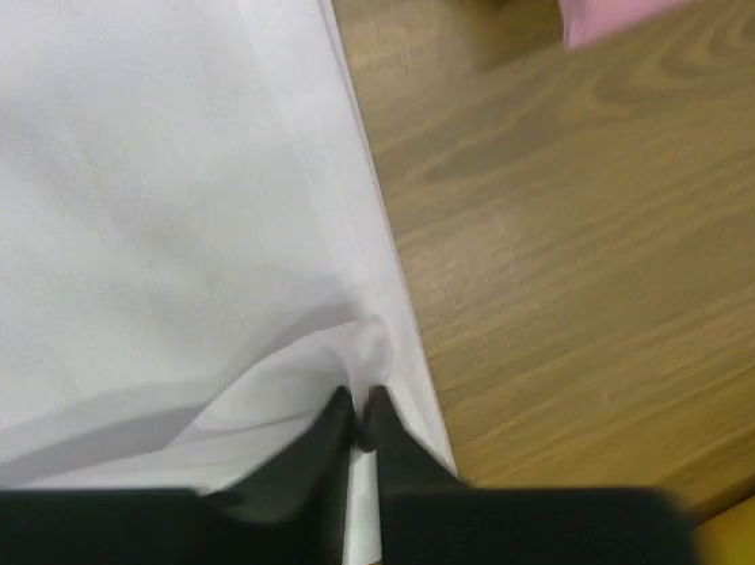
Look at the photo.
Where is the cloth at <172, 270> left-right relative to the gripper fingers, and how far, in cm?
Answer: Best guess: 5.3 centimetres to the left.
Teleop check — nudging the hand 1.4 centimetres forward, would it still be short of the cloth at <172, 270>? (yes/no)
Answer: Yes.
